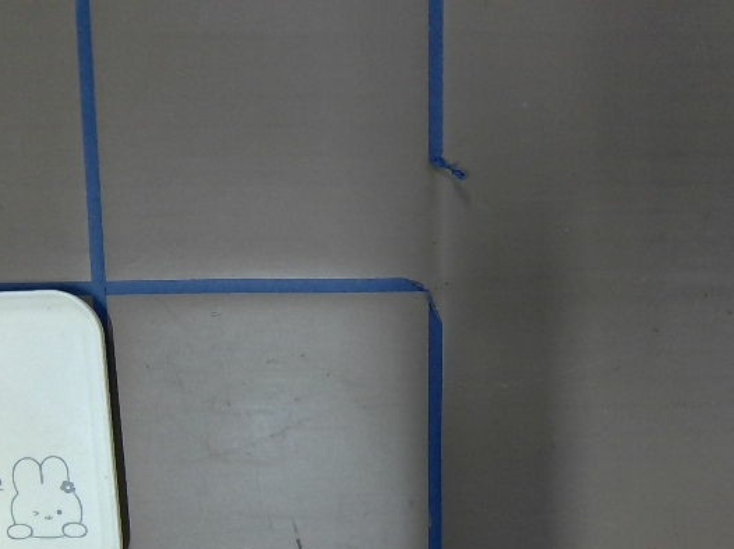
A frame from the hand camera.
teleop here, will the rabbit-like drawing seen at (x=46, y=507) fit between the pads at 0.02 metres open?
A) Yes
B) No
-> B
